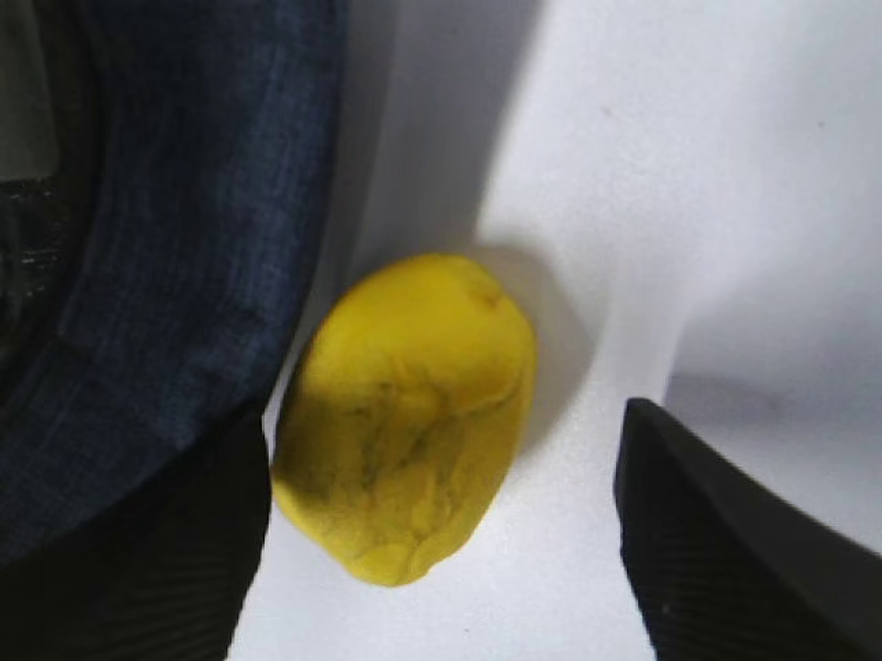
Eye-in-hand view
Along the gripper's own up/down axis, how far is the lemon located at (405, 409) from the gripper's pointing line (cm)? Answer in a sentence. In the eye-in-hand camera, the up/down gap between the gripper's aim and the lemon located at (405, 409) is 0.7 cm up.
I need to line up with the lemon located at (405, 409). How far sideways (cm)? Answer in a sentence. Laterally, the lemon located at (405, 409) lies away from the gripper tips by 0.6 cm to the left.
